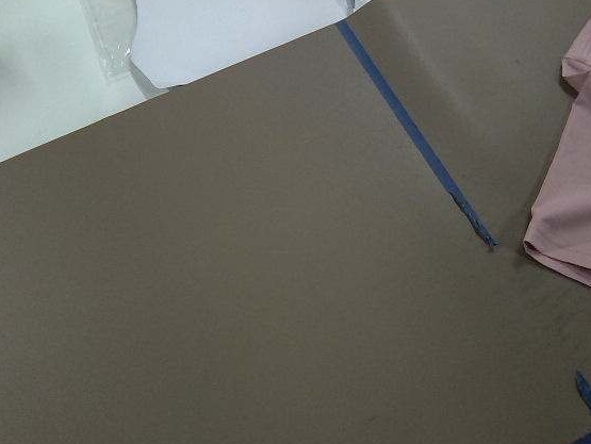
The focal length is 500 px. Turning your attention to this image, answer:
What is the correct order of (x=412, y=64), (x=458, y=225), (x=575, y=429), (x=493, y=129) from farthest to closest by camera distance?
(x=412, y=64)
(x=493, y=129)
(x=458, y=225)
(x=575, y=429)

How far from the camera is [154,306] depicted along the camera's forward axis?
0.380 meters

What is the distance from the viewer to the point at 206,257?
39.2 cm

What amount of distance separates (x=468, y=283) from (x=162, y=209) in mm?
250

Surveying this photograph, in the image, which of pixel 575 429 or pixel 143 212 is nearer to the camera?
pixel 575 429

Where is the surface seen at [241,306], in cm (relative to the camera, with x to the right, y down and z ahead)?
(-4.1, 6.4, 37.7)

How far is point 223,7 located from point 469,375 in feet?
1.642

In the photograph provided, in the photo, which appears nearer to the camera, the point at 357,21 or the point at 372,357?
the point at 372,357

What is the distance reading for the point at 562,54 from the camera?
1.468ft

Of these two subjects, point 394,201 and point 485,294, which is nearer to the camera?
point 485,294

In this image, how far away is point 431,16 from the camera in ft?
1.536

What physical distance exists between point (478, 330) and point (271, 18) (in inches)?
17.18

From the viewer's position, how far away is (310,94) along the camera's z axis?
17.43 inches

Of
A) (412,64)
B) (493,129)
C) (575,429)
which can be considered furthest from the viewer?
(412,64)

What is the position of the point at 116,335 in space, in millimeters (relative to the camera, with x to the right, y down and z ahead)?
(-134, 86, 372)

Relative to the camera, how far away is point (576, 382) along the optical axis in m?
0.345

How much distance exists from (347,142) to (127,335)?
0.772 feet

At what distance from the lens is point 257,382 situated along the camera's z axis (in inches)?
14.00

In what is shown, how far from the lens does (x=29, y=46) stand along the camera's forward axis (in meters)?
0.610

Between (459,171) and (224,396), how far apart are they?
10.10 inches

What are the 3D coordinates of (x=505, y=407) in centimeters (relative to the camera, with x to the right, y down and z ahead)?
(14.7, 13.0, 34.2)

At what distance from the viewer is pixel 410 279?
378 mm

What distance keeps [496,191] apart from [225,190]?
22.3cm
